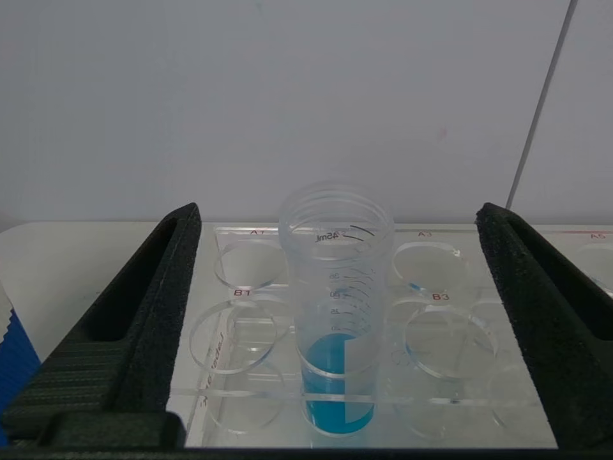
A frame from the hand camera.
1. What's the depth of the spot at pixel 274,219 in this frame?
~31.9 centimeters
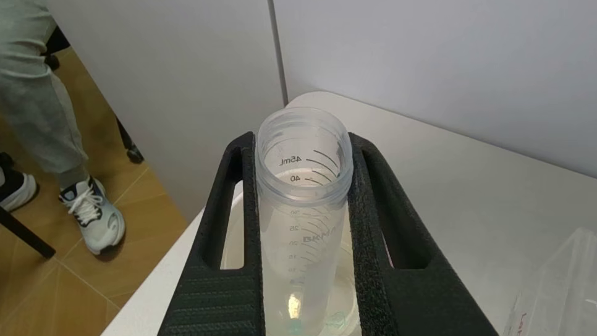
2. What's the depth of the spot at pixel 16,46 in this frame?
~83.6 centimeters
